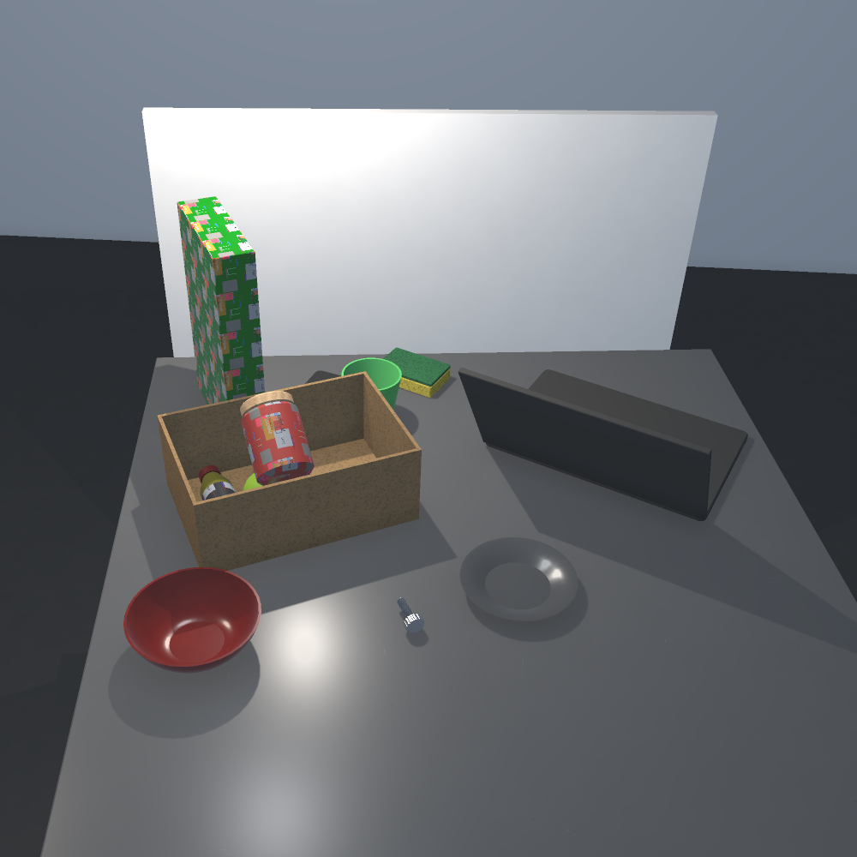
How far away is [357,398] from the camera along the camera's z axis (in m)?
1.503

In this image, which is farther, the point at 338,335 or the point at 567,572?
the point at 338,335

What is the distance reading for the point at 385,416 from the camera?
4.705ft

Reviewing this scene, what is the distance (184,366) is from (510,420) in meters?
0.589

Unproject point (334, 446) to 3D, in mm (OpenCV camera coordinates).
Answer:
(-140, 26, 1534)

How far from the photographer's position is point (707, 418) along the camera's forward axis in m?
1.631

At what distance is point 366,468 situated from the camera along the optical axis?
1320mm

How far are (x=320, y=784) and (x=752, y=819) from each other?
447 mm

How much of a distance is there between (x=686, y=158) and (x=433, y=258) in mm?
481

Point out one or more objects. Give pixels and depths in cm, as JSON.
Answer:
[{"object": "box", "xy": [221, 302], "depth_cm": 137.0}, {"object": "bowl", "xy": [192, 619], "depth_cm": 124.4}]

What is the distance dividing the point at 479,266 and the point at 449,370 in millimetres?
314

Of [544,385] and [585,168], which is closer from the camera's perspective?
[544,385]

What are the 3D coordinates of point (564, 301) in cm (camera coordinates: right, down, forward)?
(26.0, -24.4, 197.0)

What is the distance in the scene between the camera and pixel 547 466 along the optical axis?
151.3 centimetres

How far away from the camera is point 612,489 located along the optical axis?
147.5cm

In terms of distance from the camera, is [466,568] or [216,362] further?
[216,362]

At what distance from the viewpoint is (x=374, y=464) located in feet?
4.339

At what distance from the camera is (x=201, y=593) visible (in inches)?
49.37
